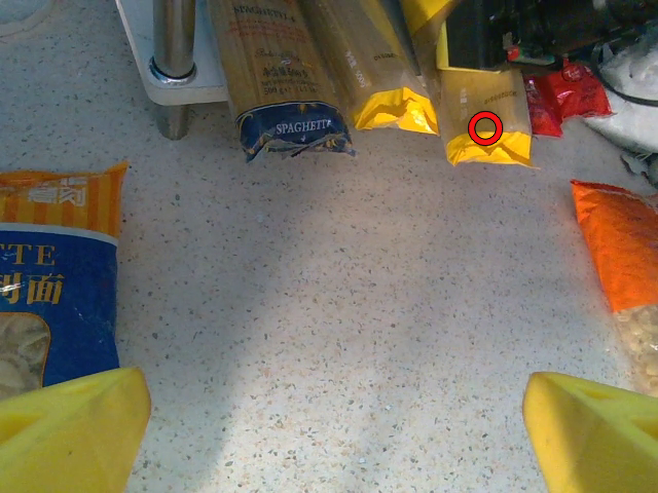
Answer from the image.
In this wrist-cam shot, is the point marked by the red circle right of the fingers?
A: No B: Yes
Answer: B: Yes
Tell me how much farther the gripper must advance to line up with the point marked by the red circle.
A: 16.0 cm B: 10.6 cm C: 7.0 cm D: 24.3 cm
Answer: D: 24.3 cm
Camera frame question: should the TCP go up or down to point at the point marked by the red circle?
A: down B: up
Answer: B: up
